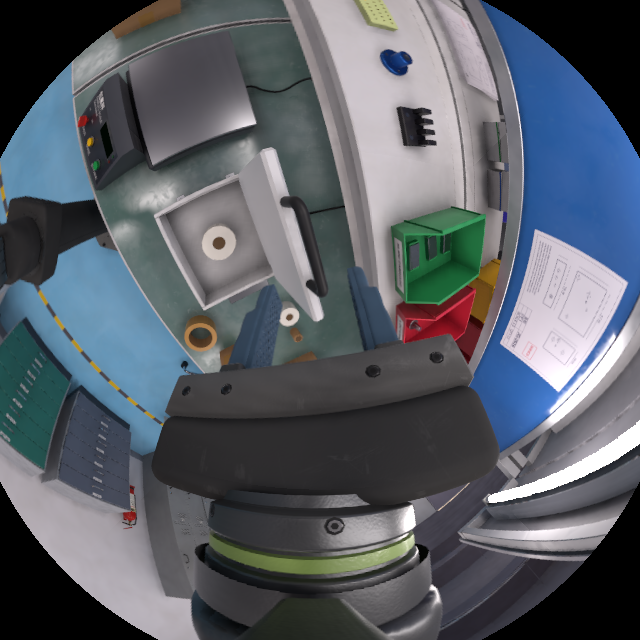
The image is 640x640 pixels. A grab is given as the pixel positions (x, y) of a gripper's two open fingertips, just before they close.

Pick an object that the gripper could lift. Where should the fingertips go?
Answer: [[410, 103], [416, 151]]

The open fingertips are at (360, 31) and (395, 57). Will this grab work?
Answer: No

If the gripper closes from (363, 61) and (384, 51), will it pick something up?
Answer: No

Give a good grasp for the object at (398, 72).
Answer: [[381, 46], [405, 77]]

